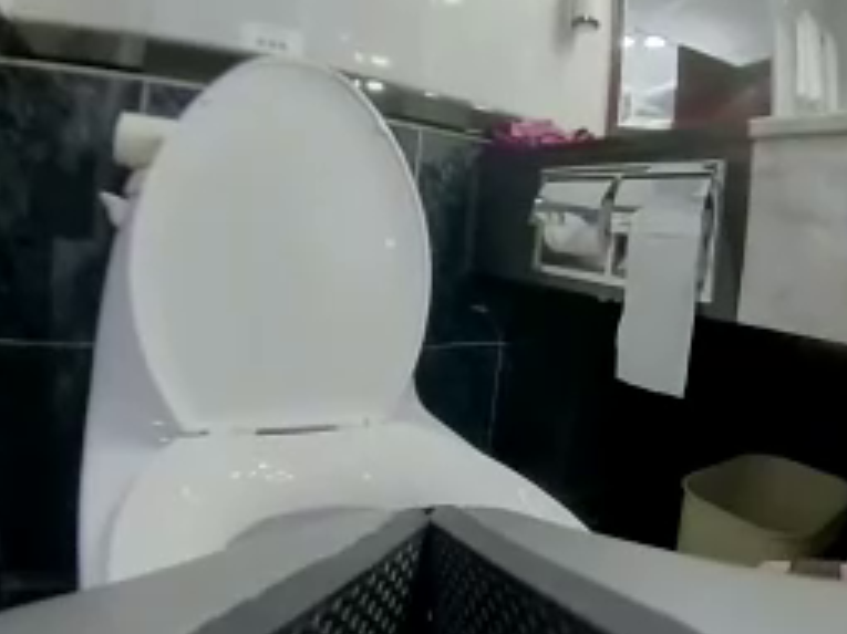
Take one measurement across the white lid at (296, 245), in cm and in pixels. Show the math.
True size: about 34.7 cm
Endpoints: (134, 245), (426, 245)
Size in pixels = 426 - 134 = 292 px
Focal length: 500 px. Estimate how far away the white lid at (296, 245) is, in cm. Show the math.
Distance = focal length * true size / size in pixels = 500 * 34.7 / 292 = 59.4 cm
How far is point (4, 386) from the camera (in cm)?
60.2
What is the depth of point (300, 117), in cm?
59.9
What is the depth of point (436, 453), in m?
0.50
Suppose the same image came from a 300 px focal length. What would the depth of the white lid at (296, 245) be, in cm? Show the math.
Distance = focal length * true size / size in pixels = 300 * 34.7 / 292 = 35.7 cm
